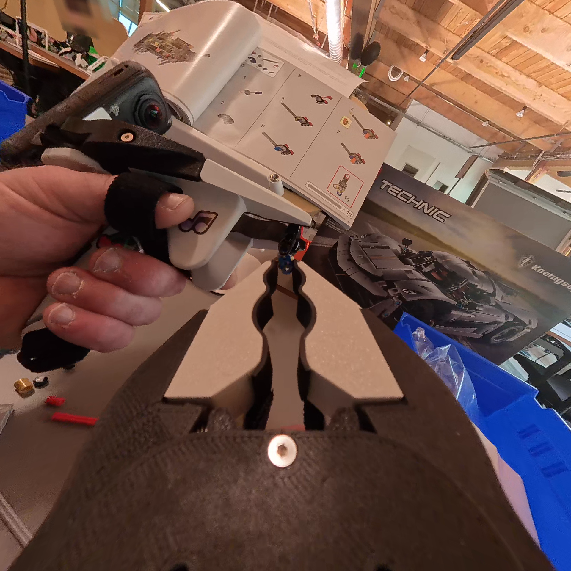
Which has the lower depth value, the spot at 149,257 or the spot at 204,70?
The spot at 149,257.
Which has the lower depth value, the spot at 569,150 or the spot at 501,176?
The spot at 501,176.
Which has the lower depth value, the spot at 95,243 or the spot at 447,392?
The spot at 447,392.
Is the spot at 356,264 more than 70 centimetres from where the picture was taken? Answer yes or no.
No.
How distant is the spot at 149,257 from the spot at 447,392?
15.1 centimetres.
